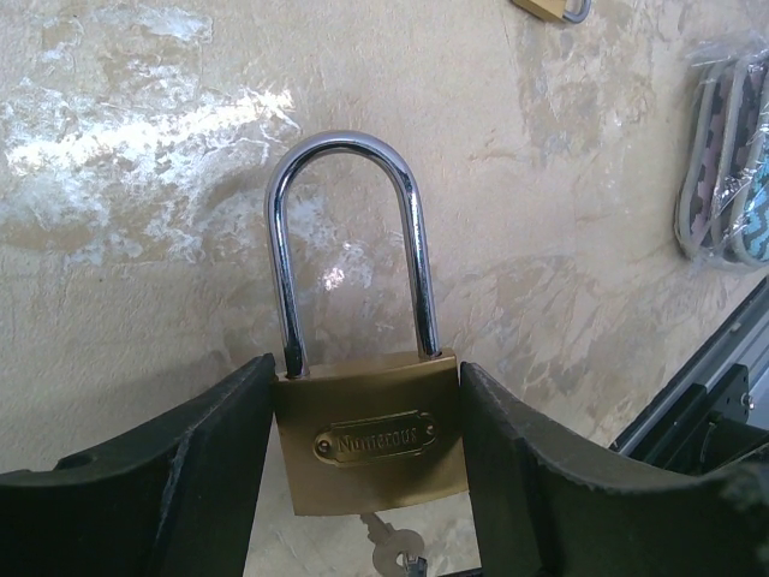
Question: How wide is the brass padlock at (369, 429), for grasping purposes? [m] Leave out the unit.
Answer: 0.046

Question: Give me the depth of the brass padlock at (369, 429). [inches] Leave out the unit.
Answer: 5.4

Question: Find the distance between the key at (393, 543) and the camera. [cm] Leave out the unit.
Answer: 16.6

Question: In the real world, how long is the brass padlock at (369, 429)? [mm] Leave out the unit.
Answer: 115

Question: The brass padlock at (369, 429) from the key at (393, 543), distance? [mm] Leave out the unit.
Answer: 57

